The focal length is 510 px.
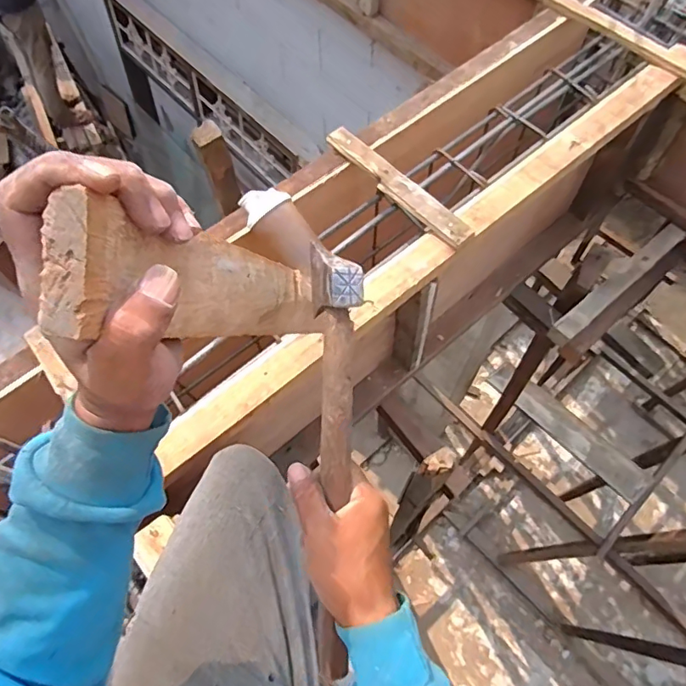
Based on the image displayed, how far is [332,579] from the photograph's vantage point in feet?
1.151

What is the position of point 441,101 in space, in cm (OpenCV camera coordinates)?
(19.2, -46.9, 98.4)

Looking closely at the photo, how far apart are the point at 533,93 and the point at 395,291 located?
639mm

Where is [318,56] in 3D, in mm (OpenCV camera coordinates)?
(-100, -1179, 2085)

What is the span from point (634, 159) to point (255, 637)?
1.260m

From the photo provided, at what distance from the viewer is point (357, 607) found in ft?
1.141

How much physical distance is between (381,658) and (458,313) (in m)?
0.899

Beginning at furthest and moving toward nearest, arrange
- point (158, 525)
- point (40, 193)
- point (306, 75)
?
point (306, 75) > point (158, 525) > point (40, 193)

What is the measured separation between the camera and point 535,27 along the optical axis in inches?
41.03

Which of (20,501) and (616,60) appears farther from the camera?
(616,60)

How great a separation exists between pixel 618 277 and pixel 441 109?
0.554 meters

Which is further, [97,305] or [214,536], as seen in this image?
[214,536]

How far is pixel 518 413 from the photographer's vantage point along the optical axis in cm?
223.2

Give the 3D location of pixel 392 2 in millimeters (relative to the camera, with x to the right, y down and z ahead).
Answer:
(151, -1037, 1542)

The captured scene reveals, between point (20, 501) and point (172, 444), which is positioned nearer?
point (20, 501)

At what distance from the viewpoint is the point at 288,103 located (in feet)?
7.767

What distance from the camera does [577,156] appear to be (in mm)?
898

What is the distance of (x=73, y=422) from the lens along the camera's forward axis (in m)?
0.270

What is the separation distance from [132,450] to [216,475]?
37.0 cm

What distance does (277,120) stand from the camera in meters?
2.458

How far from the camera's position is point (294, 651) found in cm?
57.1

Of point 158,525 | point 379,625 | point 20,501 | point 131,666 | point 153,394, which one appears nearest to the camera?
point 153,394

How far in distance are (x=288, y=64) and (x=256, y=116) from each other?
33.9cm
